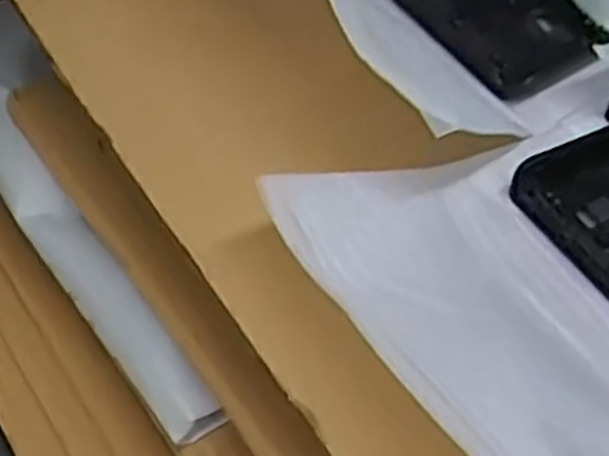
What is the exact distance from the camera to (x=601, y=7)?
46.4cm

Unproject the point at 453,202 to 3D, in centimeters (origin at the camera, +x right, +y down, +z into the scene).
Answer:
(5.8, -0.9, 36.4)

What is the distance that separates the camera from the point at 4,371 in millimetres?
387

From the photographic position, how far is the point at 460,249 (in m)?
0.349

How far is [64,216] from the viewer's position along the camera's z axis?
0.396 m

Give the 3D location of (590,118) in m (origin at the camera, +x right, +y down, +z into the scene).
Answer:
(0.125, -0.048, 0.422)

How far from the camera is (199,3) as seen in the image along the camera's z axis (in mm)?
407

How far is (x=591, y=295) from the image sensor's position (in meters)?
0.355

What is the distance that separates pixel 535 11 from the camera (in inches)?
18.22

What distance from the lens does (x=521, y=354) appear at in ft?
1.015

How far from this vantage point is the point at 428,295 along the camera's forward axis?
1.017ft

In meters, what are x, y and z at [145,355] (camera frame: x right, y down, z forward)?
(-0.069, 0.055, 0.361)
